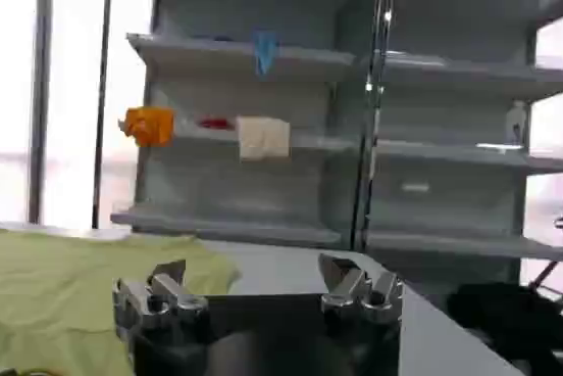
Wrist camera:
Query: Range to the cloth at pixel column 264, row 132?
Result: Looks like 129.2 centimeters.
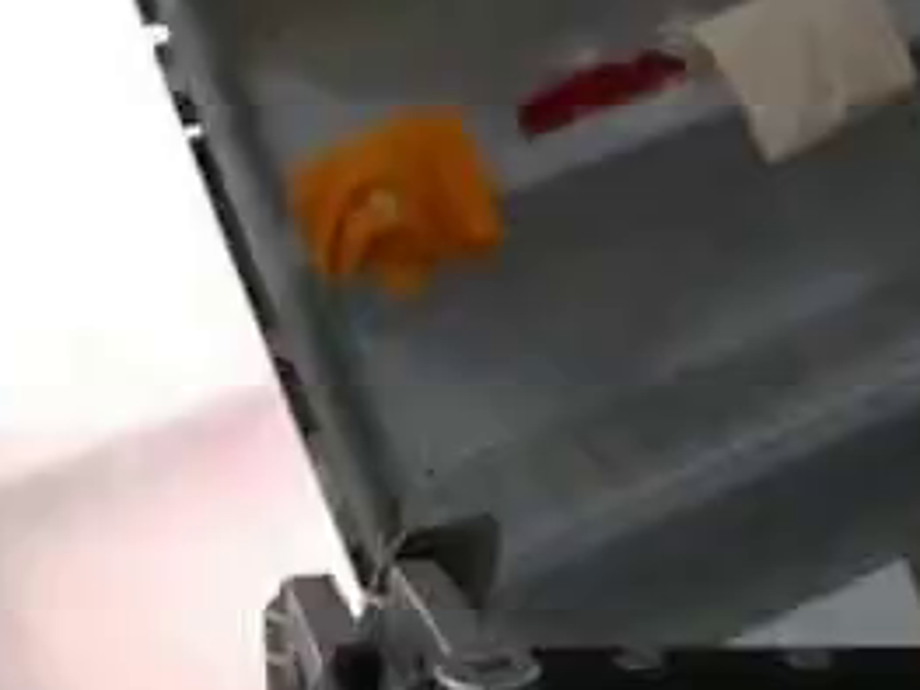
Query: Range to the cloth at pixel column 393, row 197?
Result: Looks like 108.4 centimeters.
